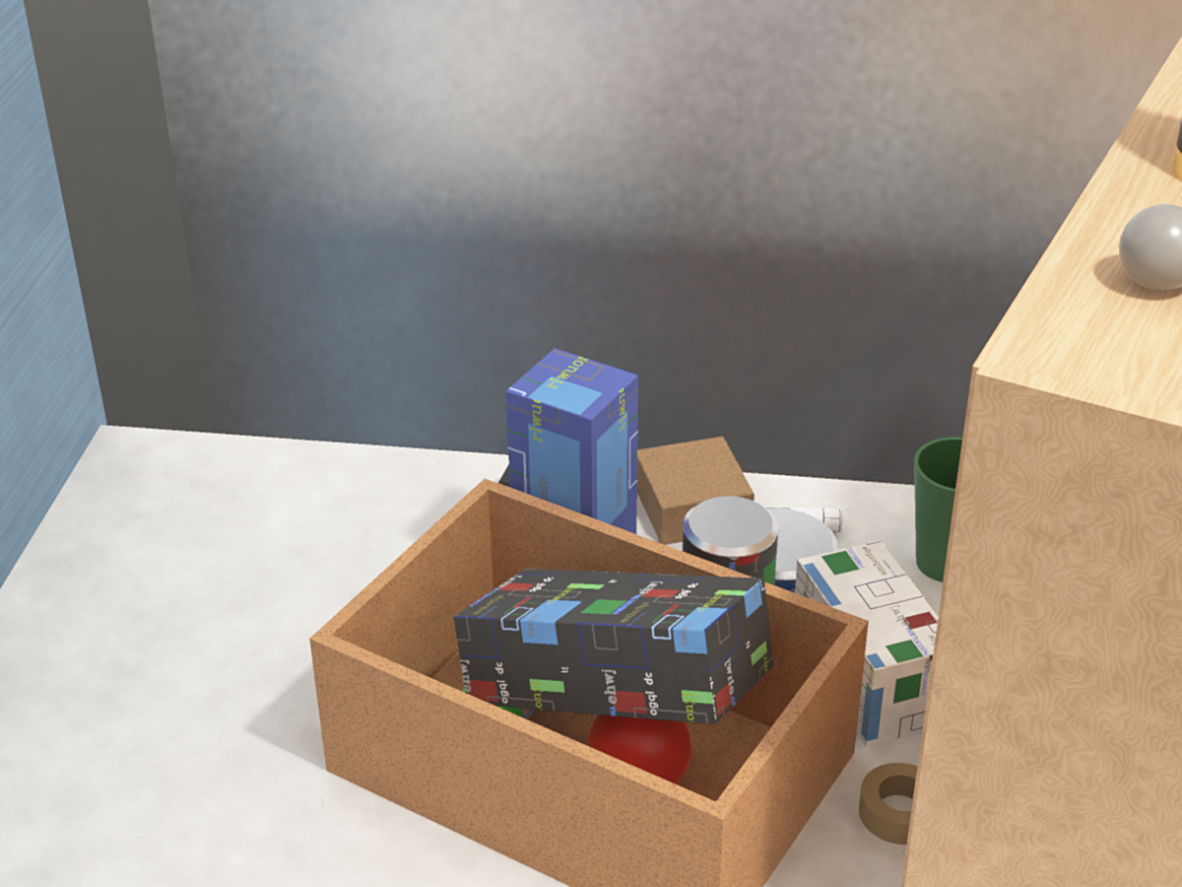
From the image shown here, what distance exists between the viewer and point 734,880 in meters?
1.094

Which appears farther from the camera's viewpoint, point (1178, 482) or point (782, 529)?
point (782, 529)

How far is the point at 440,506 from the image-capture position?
147.6 cm

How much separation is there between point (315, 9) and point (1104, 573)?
1022 mm

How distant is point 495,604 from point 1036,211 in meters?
0.746

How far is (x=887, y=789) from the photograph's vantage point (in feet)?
3.971

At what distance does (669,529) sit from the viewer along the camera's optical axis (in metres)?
1.424

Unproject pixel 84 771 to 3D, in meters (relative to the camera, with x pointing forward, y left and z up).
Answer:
(1.238, 0.345, -0.223)

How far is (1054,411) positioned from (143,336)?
8.394 feet

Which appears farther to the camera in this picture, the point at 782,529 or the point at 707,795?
the point at 782,529

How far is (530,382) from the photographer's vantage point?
1.263 metres

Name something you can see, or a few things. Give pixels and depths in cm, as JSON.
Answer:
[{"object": "ball", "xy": [1153, 247], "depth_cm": 88.6}]

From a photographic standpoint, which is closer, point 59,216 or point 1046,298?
point 1046,298

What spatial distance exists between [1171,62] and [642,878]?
1.976 feet

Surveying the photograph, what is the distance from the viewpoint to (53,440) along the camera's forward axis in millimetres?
1474

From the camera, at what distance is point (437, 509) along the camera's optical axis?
1472 mm

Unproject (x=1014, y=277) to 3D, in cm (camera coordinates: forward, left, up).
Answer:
(170.9, -39.7, 15.6)

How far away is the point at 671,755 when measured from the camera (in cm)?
117.4
